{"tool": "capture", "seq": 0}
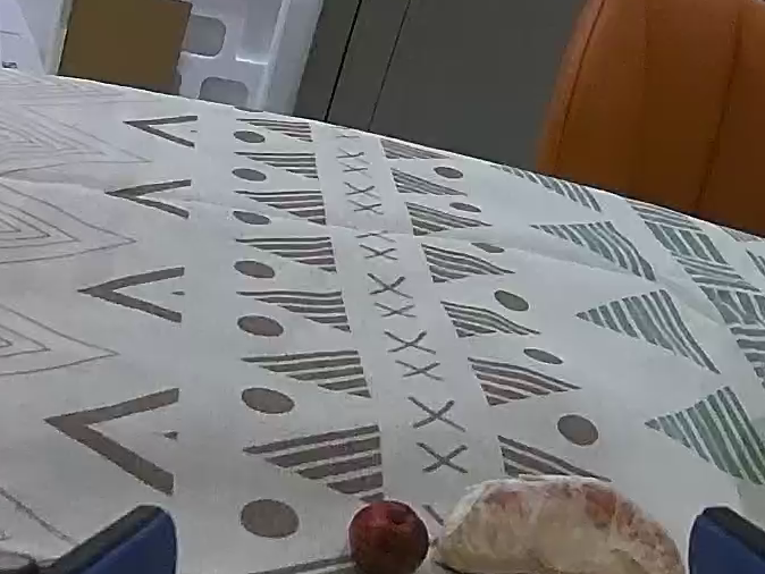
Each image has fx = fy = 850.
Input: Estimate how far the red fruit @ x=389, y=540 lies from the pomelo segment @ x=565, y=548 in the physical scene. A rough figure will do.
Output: ~6 cm
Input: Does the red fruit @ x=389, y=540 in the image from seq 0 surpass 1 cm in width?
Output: Yes
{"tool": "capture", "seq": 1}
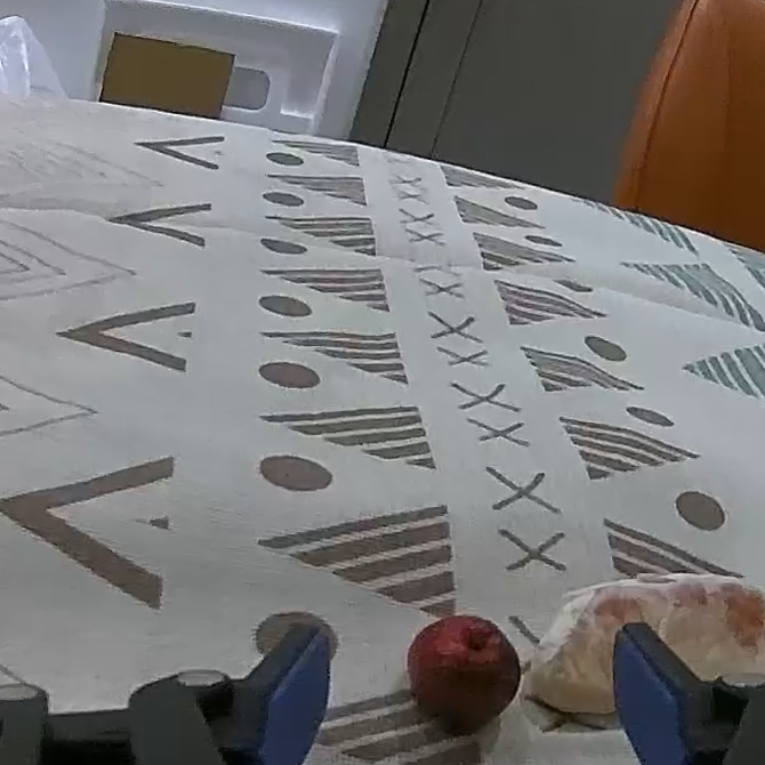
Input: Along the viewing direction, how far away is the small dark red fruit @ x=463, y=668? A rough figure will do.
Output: ~17 cm
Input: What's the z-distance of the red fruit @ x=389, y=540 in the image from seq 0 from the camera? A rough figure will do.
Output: ~25 cm
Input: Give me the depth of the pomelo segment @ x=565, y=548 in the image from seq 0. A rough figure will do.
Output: ~27 cm
